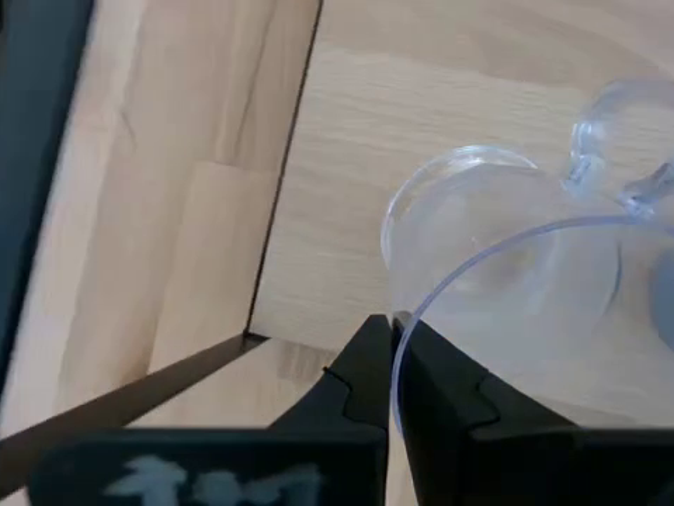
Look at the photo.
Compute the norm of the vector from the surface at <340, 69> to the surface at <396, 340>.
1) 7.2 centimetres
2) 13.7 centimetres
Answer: 2
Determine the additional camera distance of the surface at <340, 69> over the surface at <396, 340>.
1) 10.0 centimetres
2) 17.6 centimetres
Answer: 1
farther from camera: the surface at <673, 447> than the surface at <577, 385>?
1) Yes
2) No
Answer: 2
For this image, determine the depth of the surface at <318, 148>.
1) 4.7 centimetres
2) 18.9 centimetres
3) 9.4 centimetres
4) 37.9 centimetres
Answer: 2
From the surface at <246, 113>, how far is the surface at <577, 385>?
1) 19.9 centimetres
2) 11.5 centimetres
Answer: 1
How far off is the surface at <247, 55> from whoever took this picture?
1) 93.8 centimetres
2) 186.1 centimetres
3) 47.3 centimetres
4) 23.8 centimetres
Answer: 4
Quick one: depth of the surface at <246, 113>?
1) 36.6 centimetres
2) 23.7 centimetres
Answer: 2
